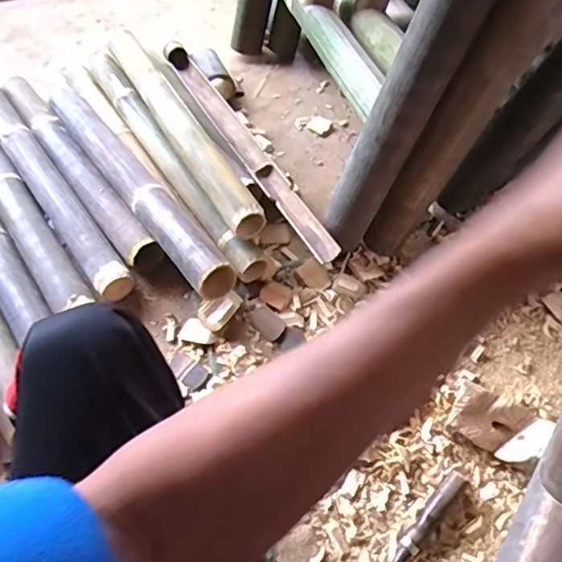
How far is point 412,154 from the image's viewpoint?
2.337ft

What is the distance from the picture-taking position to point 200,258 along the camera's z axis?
72.6cm

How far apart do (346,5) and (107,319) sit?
73.6 cm

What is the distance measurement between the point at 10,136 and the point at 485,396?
923 millimetres

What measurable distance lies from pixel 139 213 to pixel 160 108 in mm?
262

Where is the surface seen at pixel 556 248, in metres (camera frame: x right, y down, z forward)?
(0.115, -0.014, 0.224)

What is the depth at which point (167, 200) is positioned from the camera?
0.79m

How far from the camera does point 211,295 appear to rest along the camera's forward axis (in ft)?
2.44

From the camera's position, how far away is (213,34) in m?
1.33

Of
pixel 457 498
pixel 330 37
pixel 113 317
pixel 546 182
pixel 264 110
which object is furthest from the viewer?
pixel 264 110

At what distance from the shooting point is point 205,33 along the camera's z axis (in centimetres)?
132.4

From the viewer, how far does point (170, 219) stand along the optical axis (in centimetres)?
77.7

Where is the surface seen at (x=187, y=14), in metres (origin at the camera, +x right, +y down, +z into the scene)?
(-0.243, -0.695, 1.350)

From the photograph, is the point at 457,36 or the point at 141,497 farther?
the point at 457,36

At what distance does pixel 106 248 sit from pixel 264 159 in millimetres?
302

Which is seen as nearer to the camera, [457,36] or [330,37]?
[457,36]

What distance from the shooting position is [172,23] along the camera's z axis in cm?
133.0

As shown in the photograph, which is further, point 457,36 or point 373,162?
point 373,162

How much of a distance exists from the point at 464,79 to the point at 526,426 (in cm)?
43.4

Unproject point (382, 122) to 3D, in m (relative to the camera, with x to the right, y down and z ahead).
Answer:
(0.130, -0.205, 0.681)

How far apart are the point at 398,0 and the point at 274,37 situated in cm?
38.0

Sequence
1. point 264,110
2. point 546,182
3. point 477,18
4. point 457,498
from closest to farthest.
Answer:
point 546,182
point 477,18
point 457,498
point 264,110

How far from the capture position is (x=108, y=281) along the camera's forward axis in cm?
80.7
